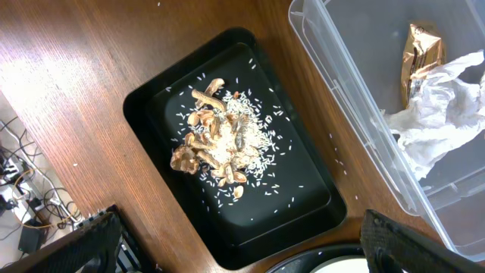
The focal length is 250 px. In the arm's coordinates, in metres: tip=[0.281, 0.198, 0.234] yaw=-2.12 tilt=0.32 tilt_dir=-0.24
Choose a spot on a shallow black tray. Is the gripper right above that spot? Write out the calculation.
Shallow black tray: at (246, 230)
Spot straight below the gripper: (259, 134)
Gap right in the image ≈ -0.015 m
Gap up in the image ≈ -0.145 m
Image right, in the arm's axes = (cos(yaw), sin(yaw)) = (cos(-2.12), sin(-2.12)) = (-0.522, -0.853)
Image up, in the arm's axes = (-sin(yaw), cos(yaw)) = (0.853, -0.522)
Move = gap right × image right + gap up × image up = -0.015 × (-0.522, -0.853) + (-0.145) × (0.853, -0.522) = (-0.116, 0.088) m
Goal = tip + move = (0.281, 0.198) + (-0.116, 0.088) = (0.165, 0.286) m
Length of the move = √((-0.116)² + 0.088²) = 0.146 m
Lined up (within 0.02 m)? 0.146 ≥ 0.02, so no
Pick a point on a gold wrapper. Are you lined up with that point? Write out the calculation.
Gold wrapper: at (425, 49)
Spot straight below the gripper: (259, 134)
Gap right in the image ≈ 0.179 m
Gap up in the image ≈ 0.104 m
Image right, in the arm's axes = (cos(yaw), sin(yaw)) = (cos(-2.12), sin(-2.12)) = (-0.522, -0.853)
Image up, in the arm's axes = (-sin(yaw), cos(yaw)) = (0.853, -0.522)
Move = gap right × image right + gap up × image up = 0.179 × (-0.522, -0.853) + 0.104 × (0.853, -0.522) = (-0.005, -0.207) m
Goal = tip + move = (0.281, 0.198) + (-0.005, -0.207) = (0.276, -0.009) m
Length of the move = √((-0.005)² + (-0.207)²) = 0.207 m
Lined up (within 0.02 m)? 0.207 ≥ 0.02, so no
